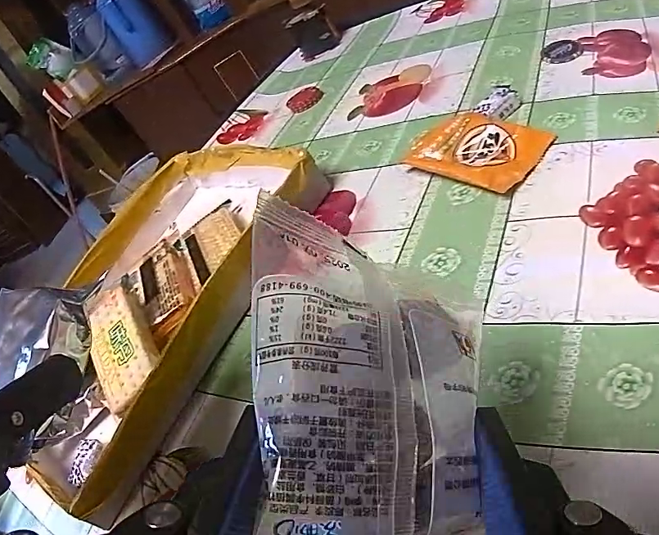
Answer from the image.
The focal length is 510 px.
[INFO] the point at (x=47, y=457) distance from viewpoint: 0.299 m
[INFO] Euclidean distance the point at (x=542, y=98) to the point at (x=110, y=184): 2.230 m
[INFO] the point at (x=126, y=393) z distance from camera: 0.297 m
